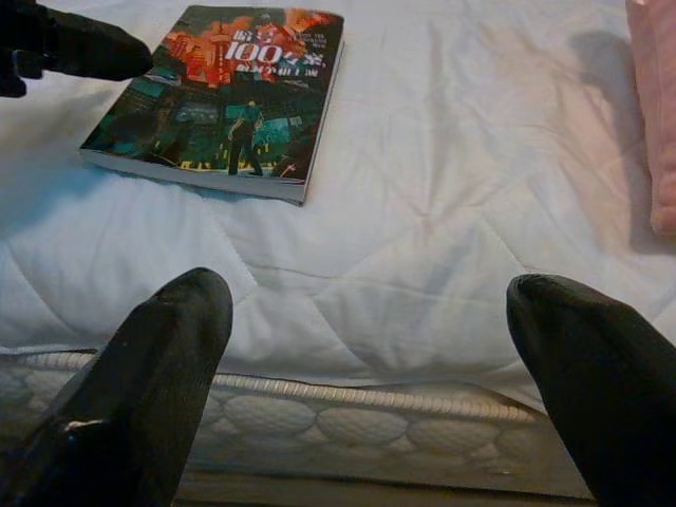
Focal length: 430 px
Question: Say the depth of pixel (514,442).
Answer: 13.2 inches

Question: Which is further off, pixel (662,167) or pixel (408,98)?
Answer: pixel (408,98)

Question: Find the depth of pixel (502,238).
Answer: 10.9 inches

